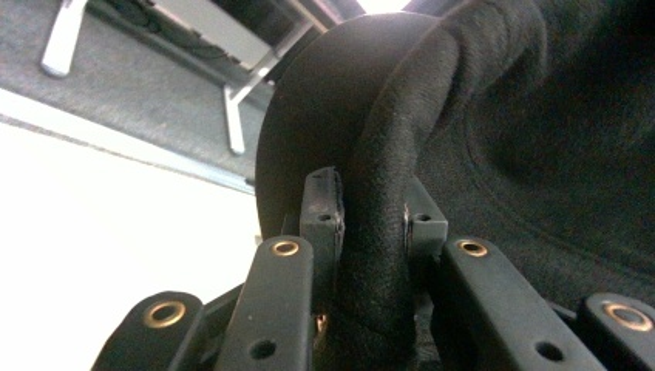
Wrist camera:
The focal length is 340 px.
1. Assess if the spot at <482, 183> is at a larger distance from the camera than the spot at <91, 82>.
No.
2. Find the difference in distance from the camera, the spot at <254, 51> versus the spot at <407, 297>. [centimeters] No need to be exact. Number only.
157
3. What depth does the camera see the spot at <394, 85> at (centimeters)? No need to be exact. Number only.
9
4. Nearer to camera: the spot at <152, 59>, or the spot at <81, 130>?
spot at <81, 130>
